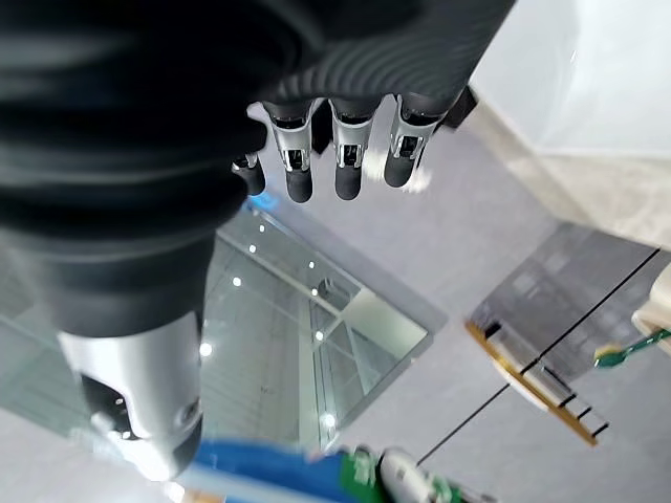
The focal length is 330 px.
Tell me how far it is between the spot at pixel 426,340 and the spot at pixel 502,102.
(1) 279 centimetres
(2) 82 centimetres
(3) 151 centimetres
(4) 44 centimetres
(4)
Camera-to-spot at pixel 426,340 range?
(1) 66 centimetres
(2) 31 centimetres
(1)
Work out how far the spot at pixel 300,94 is from the camera's viewpoint.
(1) 6 centimetres
(2) 9 centimetres
(3) 3 centimetres
(4) 4 centimetres
(2)
